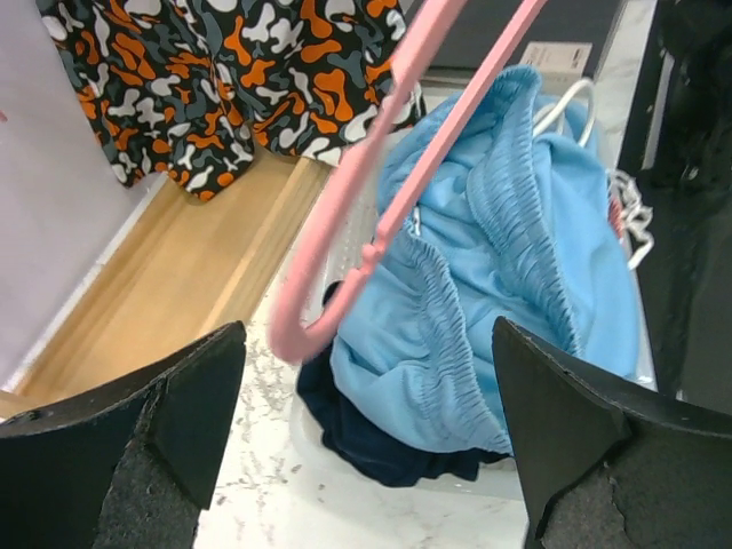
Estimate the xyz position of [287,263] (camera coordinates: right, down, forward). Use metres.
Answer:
(-0.111, -0.017, 0.590)

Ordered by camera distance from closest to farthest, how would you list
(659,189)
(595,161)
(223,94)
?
(595,161) → (659,189) → (223,94)

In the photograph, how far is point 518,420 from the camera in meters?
0.12

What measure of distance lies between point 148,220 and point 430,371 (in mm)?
549

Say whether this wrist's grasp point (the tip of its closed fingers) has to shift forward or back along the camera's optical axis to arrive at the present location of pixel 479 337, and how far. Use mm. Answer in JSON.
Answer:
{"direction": "forward", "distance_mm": 136}

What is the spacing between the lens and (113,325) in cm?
61.9

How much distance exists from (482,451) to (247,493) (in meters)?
0.28

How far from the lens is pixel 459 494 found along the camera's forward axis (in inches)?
15.44

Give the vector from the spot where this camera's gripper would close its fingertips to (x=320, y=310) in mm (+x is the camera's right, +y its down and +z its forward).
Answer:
(-44, 12, 254)

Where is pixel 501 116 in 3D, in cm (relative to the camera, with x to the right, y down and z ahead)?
(10.1, -12.6, 35.0)

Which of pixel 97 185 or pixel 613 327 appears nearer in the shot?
pixel 613 327

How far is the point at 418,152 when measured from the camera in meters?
0.37

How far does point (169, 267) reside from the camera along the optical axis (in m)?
0.64

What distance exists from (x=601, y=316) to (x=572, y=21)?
1.620ft

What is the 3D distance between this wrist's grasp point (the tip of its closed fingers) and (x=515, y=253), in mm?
158

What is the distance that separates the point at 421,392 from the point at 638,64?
56.3 centimetres

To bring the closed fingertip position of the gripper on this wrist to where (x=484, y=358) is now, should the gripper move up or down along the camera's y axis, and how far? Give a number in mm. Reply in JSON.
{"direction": "down", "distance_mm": 34}

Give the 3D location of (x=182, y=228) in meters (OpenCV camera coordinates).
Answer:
(-0.289, -0.073, 0.680)

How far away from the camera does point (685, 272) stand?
424mm

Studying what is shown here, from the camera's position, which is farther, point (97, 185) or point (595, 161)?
point (97, 185)

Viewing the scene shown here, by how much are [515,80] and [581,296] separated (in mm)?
168

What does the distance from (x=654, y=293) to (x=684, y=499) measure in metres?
0.43

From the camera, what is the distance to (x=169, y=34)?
608 millimetres

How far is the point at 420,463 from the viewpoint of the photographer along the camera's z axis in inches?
11.09

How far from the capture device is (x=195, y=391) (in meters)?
0.11

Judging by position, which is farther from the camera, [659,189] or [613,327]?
[659,189]

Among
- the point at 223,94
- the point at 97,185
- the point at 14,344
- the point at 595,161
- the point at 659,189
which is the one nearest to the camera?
the point at 595,161
